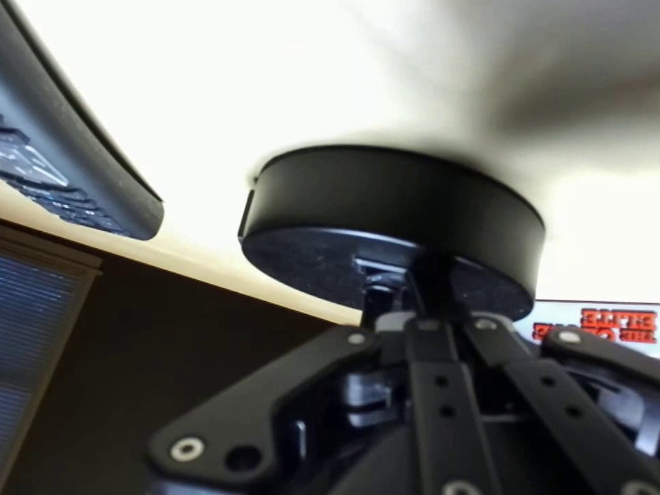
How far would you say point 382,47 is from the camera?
114mm

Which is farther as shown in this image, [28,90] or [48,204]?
[48,204]

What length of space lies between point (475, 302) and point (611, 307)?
103mm

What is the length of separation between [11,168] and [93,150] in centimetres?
3.0

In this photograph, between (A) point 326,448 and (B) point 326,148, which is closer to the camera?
(A) point 326,448

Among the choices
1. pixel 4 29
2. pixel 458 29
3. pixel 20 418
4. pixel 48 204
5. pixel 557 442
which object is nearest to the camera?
pixel 557 442

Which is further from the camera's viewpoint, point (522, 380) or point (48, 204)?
point (48, 204)

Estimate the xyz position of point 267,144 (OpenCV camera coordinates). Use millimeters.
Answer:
(-22, -36, 175)

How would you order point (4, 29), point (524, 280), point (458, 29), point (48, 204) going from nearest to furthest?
point (458, 29), point (4, 29), point (524, 280), point (48, 204)

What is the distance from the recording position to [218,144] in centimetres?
18.5

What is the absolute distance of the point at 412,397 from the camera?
3.61 inches

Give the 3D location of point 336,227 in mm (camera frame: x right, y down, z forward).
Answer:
(2, -6, 153)

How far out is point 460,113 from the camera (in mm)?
130

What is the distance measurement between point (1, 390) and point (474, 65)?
1.816 meters

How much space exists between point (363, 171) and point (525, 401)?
0.284ft

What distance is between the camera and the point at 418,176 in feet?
0.501

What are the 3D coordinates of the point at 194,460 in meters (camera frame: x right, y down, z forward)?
(-0.022, 0.035, 0.083)

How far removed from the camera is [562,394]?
92mm

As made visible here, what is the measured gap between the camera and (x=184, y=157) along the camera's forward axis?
205 mm

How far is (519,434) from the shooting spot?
0.298 feet

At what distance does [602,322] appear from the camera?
0.241 meters

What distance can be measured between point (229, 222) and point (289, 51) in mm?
162

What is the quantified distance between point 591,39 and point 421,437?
0.081 m
